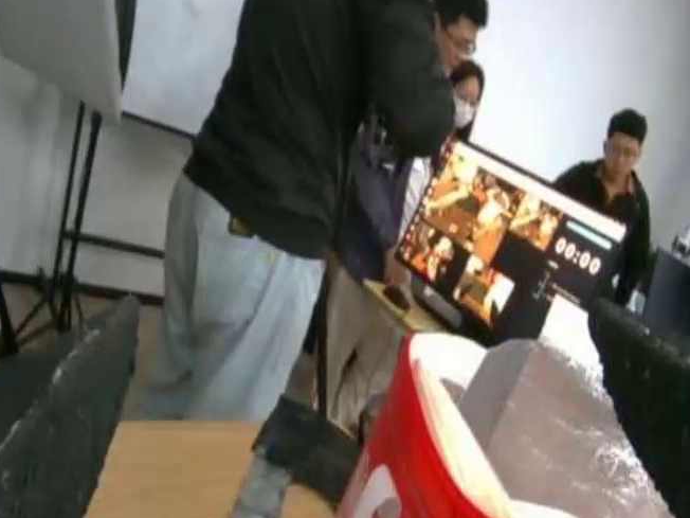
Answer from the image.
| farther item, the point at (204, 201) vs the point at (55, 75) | the point at (55, 75) |
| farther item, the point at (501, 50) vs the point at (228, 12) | the point at (501, 50) |
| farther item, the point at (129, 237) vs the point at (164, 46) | the point at (129, 237) |
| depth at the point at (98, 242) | 2.41 m |
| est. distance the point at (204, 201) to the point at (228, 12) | 1.49 m |
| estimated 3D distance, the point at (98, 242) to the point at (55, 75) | 1.17 m |
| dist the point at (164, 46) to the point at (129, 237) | 0.75 m |
